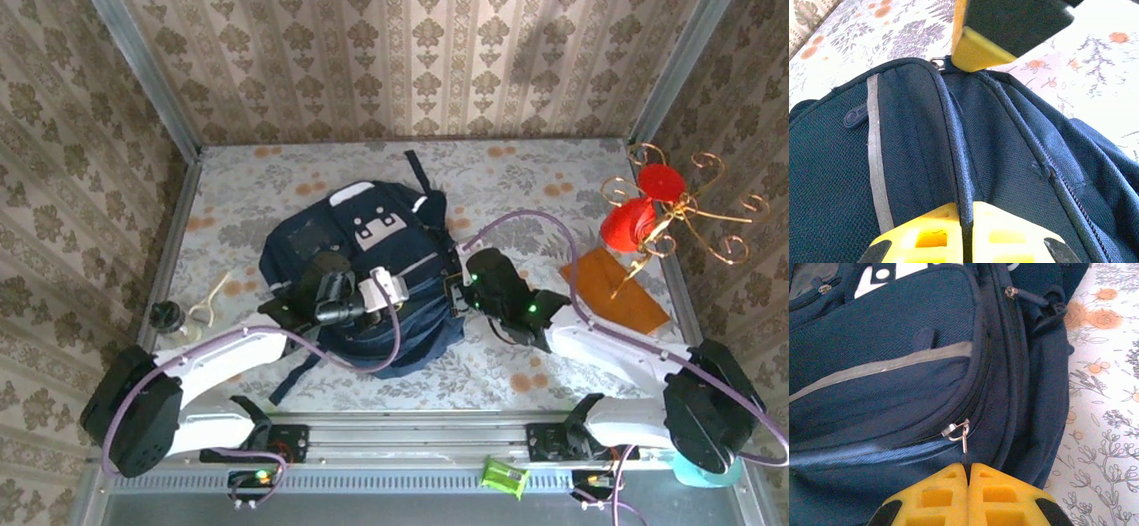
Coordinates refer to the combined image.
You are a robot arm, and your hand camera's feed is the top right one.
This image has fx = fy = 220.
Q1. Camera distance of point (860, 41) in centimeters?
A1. Looks like 43.9 centimeters.

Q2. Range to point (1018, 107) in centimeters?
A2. Somewhere near 14.0 centimeters.

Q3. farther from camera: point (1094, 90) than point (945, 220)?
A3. Yes

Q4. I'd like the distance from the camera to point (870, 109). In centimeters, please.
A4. It's 14.1 centimeters away.

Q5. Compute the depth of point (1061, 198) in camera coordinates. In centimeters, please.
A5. Close to 9.8 centimeters.

